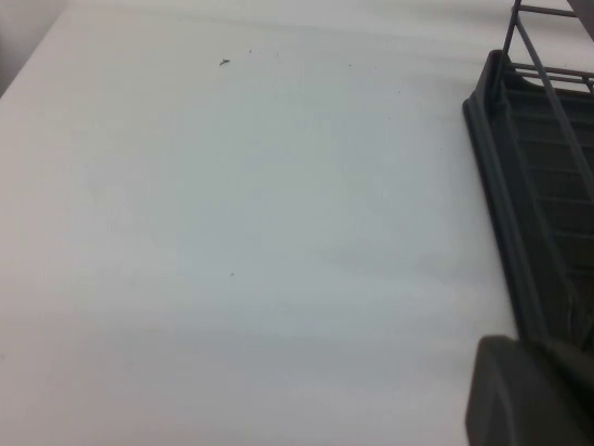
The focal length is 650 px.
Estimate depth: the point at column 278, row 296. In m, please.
0.326m
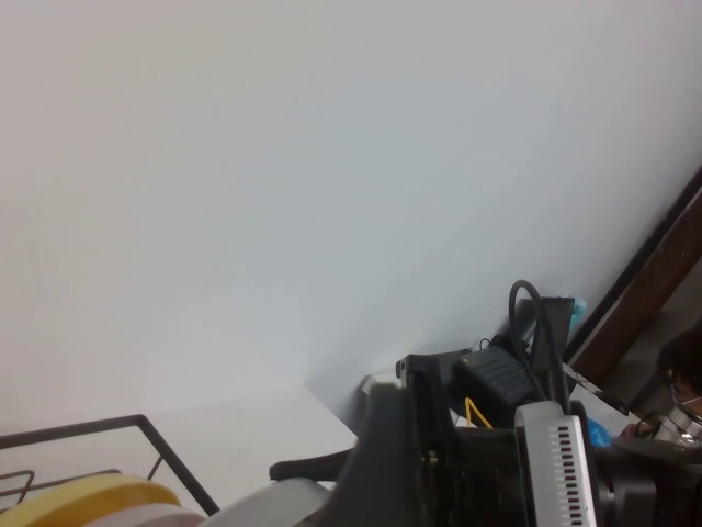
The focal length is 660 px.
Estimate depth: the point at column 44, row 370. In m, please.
0.588m
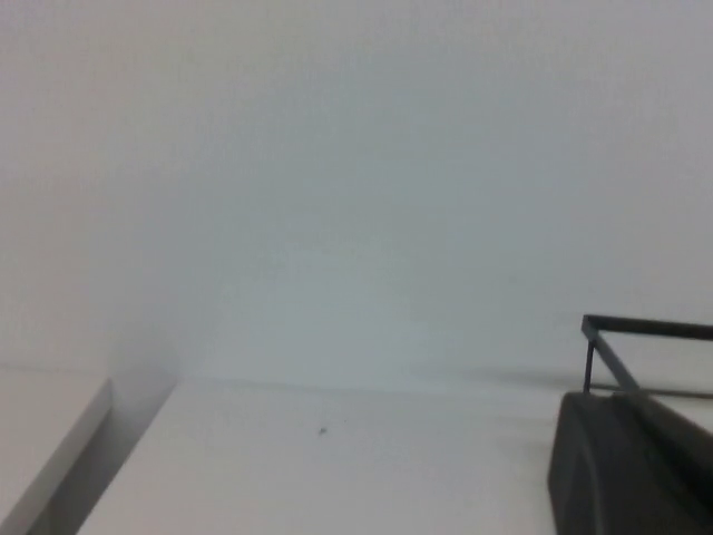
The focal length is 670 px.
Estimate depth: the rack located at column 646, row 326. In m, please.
0.564m
